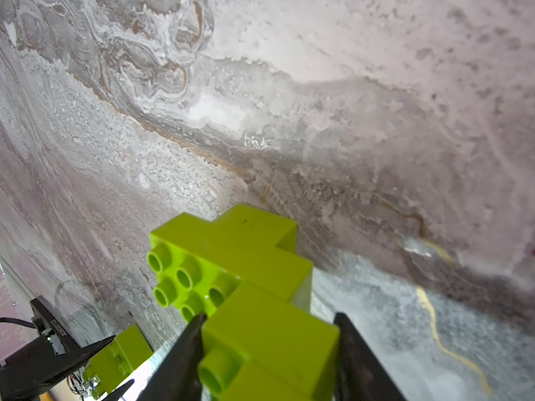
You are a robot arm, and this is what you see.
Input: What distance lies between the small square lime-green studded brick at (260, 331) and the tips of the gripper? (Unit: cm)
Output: My estimate: 2.1 centimeters.
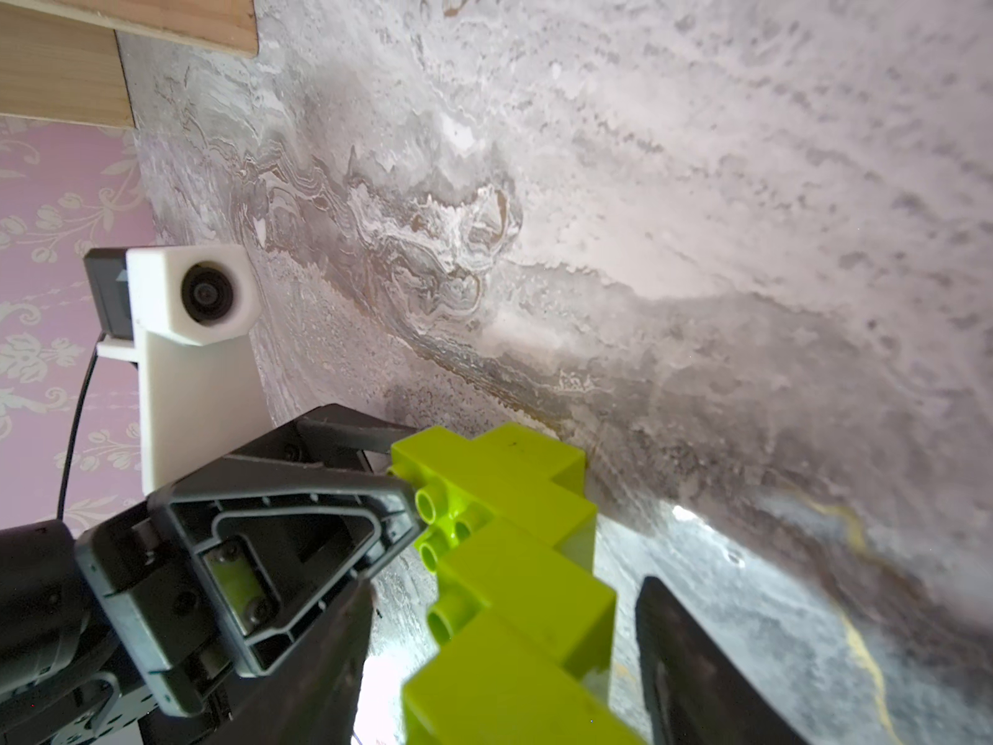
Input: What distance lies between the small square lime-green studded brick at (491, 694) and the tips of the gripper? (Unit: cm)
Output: My estimate: 3.3 centimeters.
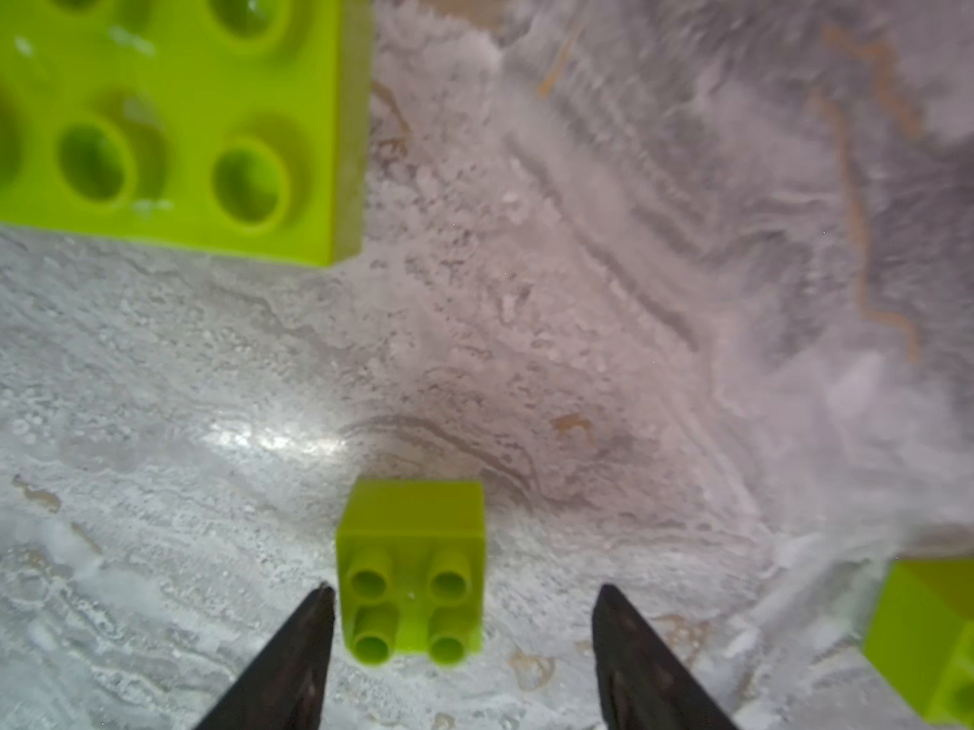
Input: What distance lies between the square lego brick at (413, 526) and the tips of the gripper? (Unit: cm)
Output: My estimate: 2.3 centimeters.
